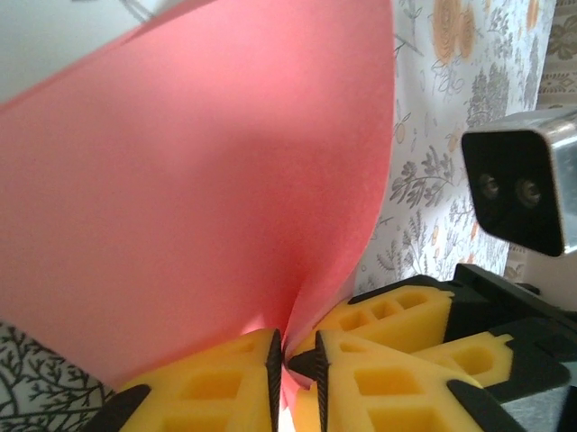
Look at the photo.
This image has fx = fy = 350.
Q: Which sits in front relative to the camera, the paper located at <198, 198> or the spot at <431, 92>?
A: The paper located at <198, 198>.
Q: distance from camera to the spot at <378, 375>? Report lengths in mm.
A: 70 millimetres.
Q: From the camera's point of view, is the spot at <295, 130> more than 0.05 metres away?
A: Yes.
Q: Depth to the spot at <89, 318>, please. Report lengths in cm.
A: 6.7 centimetres.
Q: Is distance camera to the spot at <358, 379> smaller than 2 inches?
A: No.
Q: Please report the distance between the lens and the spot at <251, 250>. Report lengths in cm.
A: 9.6 centimetres.
